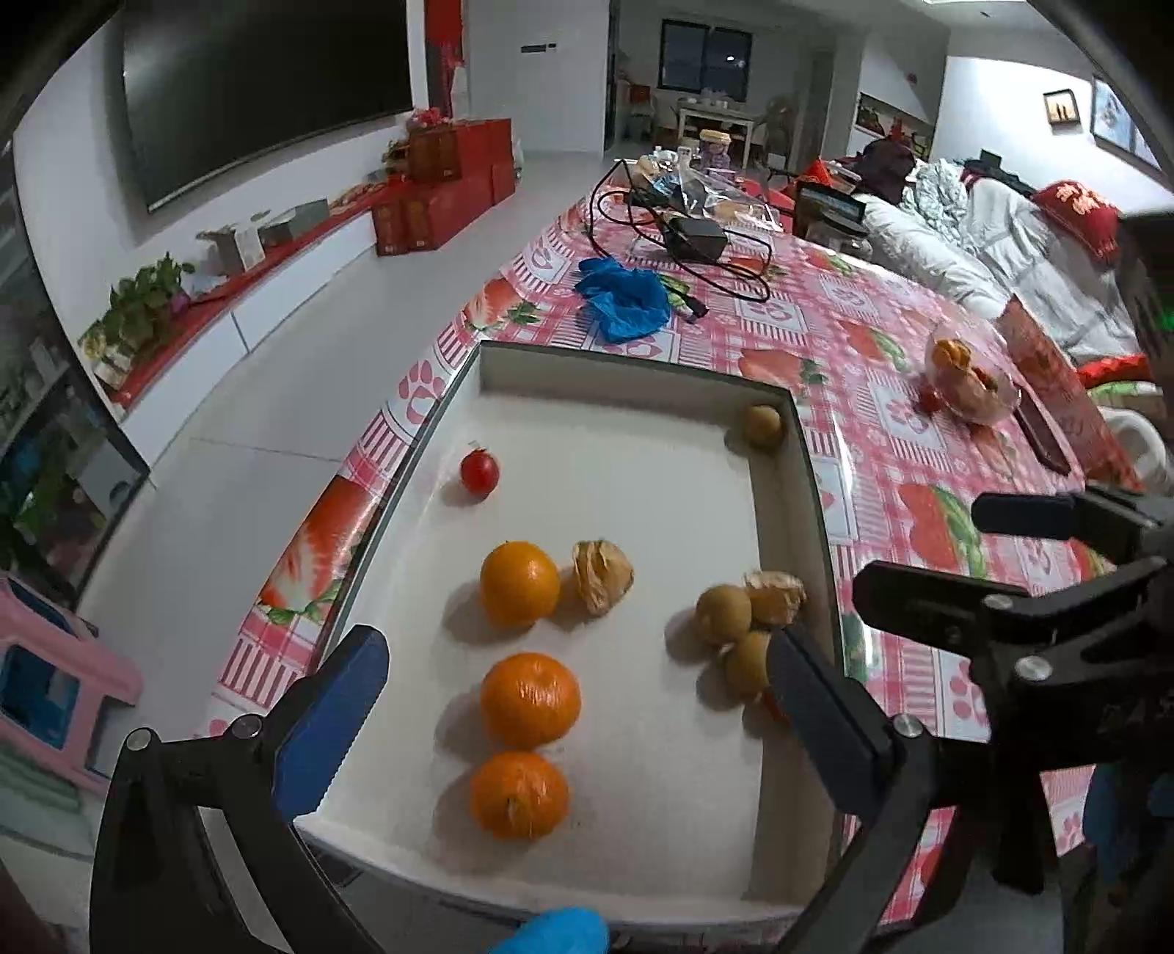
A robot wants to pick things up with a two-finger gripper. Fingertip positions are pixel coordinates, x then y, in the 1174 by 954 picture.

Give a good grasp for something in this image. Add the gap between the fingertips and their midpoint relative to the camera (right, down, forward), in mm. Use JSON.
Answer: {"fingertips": [[459, 741], [599, 756]], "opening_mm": 56, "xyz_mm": [-18, 97, 156]}

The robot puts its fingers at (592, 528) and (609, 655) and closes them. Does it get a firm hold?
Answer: Yes

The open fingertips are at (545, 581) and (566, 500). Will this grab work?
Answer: No

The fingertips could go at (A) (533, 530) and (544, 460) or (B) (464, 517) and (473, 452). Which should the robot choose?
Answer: B

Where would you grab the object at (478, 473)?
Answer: [[462, 525], [499, 445]]

